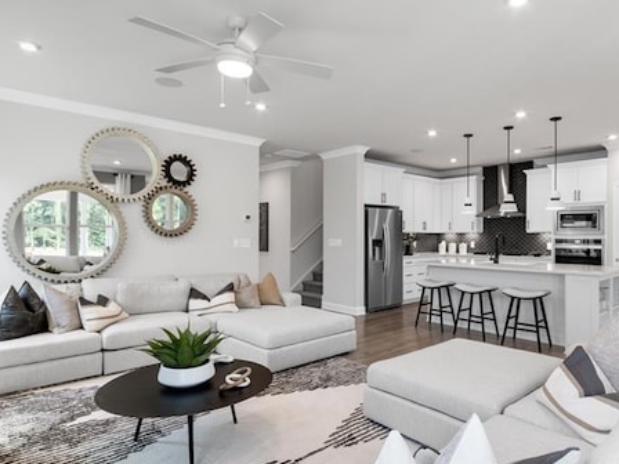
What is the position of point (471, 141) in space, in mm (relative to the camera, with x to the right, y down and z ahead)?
(2407, -1339, 5871)

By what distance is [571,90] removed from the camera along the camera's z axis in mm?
3626

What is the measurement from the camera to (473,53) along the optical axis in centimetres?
297

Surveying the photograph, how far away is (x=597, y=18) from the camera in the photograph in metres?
2.38

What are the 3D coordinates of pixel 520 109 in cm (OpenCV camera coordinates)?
(231, -134, 427)

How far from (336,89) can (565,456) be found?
3536 millimetres

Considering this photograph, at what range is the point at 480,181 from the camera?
26.1ft

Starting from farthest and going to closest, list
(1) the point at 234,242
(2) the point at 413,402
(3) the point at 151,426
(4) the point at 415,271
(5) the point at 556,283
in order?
1. (4) the point at 415,271
2. (1) the point at 234,242
3. (5) the point at 556,283
4. (3) the point at 151,426
5. (2) the point at 413,402

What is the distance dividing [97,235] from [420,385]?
3.91 metres

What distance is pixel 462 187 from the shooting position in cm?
813

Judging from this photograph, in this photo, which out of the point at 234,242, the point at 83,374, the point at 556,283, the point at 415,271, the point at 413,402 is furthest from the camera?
the point at 415,271

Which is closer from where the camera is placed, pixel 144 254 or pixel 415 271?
pixel 144 254

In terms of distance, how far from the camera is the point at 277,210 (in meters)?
8.31

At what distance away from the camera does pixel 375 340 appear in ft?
16.3

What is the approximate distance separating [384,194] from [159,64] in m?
4.43

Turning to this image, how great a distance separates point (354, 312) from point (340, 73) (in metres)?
4.01

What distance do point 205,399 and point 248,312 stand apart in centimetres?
217

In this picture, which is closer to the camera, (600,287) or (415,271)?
(600,287)

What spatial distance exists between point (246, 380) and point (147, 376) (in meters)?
0.68

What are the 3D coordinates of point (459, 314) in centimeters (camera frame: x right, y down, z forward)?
(202, 110, 539)

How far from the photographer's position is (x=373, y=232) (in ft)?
21.9

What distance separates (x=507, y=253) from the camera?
25.3 feet
